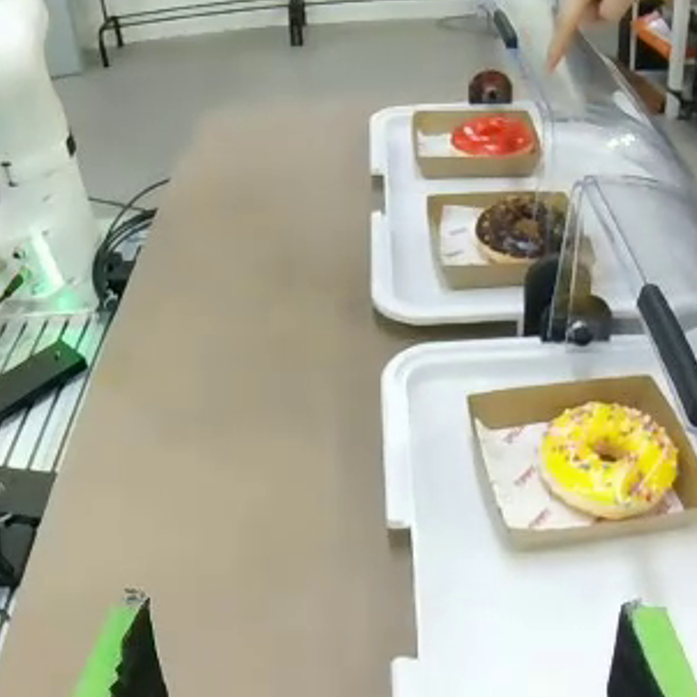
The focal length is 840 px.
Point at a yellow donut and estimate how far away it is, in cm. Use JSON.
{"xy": [608, 458], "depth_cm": 55.6}
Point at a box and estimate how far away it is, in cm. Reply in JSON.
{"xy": [511, 407], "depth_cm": 59.7}
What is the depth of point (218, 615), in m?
0.514
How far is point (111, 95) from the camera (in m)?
3.431
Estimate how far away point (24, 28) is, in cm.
84.1
